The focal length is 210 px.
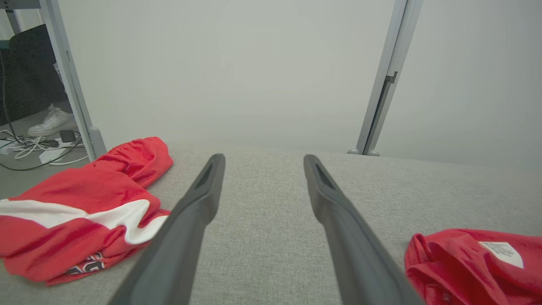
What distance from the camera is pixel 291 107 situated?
0.681 metres

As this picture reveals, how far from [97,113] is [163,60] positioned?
1.181 ft

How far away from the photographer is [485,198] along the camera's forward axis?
30.4cm

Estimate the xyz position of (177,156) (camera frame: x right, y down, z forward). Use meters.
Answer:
(-0.171, 0.018, 0.384)

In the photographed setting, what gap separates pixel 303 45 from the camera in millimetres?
594

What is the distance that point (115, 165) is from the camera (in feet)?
0.921

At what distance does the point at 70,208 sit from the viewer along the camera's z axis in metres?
0.210

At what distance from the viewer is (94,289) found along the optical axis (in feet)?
0.571

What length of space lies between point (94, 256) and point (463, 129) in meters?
0.949

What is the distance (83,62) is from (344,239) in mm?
940

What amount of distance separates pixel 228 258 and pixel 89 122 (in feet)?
2.937

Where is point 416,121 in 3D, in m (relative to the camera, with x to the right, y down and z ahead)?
(0.477, -0.083, 0.669)

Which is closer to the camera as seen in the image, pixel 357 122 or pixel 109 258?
pixel 109 258

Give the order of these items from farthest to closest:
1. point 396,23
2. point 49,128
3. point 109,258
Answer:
1. point 49,128
2. point 396,23
3. point 109,258

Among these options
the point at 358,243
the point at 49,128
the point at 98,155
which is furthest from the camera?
the point at 49,128

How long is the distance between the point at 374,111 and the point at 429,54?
214 millimetres

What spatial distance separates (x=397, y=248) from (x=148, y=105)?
0.797 meters

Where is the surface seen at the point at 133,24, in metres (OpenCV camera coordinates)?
(-0.409, -0.366, 0.603)

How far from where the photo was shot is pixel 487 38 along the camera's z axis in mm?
539

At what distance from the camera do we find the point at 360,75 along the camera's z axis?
61.8 centimetres

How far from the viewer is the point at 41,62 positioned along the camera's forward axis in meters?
1.137

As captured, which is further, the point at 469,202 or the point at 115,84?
the point at 115,84

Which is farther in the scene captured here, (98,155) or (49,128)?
(49,128)
